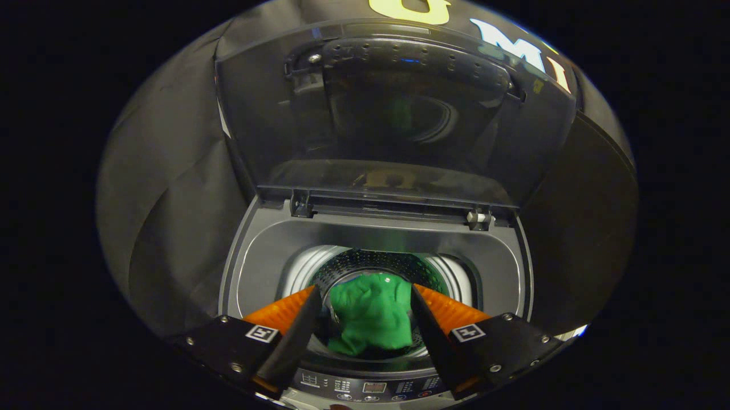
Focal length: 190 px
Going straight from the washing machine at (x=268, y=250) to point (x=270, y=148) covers 14.2 cm.
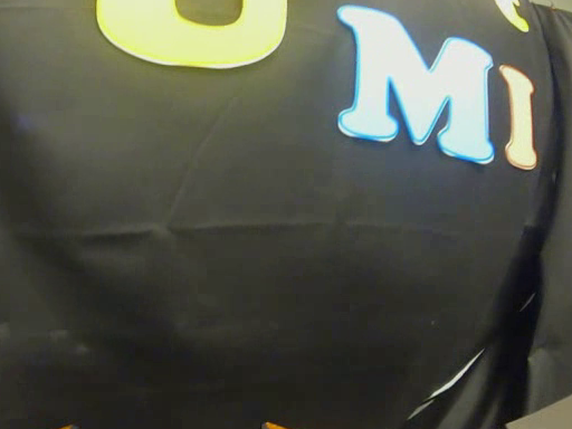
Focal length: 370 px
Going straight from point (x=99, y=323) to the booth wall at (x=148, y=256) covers 14.8 cm.
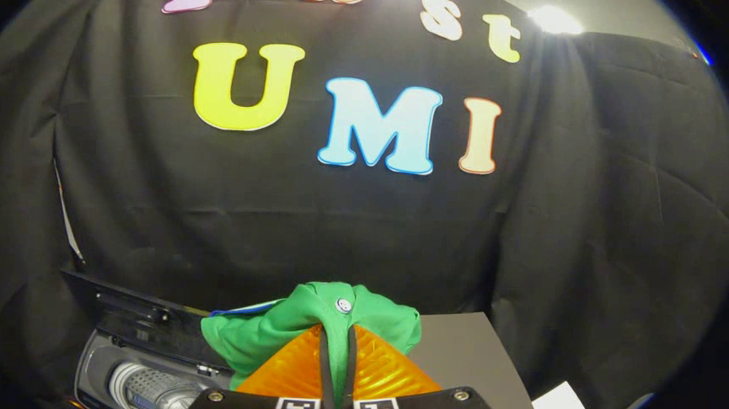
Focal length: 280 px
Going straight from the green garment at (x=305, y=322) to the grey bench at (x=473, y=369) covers 34.4 cm.
